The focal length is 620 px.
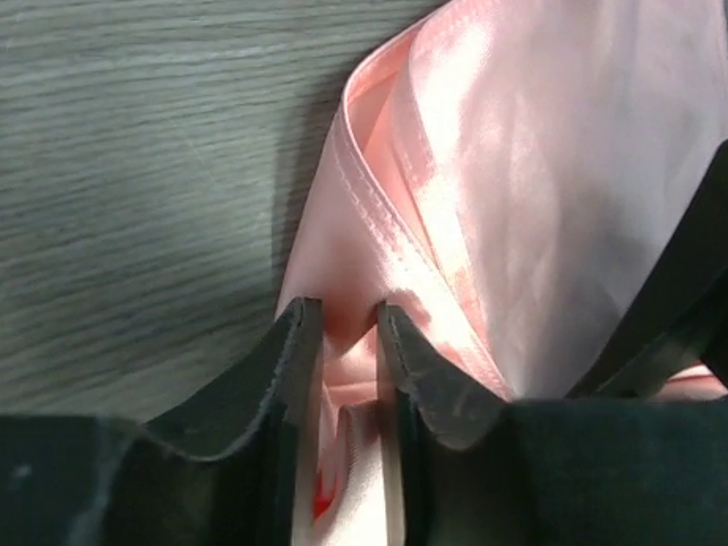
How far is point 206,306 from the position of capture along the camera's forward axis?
5.60 inches

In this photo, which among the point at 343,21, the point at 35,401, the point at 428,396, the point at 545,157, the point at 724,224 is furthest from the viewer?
the point at 545,157

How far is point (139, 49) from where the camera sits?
0.122 m

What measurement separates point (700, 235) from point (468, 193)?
0.216 ft

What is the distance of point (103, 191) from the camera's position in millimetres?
124

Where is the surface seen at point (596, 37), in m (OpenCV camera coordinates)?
(0.075, -0.076, 0.196)

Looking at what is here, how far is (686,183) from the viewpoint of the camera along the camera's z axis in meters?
0.241

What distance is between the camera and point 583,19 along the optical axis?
7.56 inches

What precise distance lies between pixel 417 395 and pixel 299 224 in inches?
2.84

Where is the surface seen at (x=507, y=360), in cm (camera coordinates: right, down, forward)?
(4.6, 2.8, 19.9)

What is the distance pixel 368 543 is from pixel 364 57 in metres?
0.120

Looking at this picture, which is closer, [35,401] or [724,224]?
[35,401]

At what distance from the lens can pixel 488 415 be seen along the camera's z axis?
0.266 ft

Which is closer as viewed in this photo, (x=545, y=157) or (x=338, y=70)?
(x=338, y=70)

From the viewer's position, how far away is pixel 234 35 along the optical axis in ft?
0.435

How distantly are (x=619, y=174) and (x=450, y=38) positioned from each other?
9.0 cm

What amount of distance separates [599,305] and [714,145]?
0.290ft

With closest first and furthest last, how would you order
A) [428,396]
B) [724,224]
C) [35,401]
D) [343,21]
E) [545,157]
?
[428,396] → [35,401] → [343,21] → [724,224] → [545,157]

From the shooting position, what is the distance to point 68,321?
0.413 feet

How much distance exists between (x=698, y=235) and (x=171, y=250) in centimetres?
14.2

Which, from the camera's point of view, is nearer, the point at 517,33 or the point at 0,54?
the point at 0,54

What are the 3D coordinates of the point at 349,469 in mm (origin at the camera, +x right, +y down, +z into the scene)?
(-3, 45, 145)

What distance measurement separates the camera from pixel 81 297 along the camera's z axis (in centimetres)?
12.6
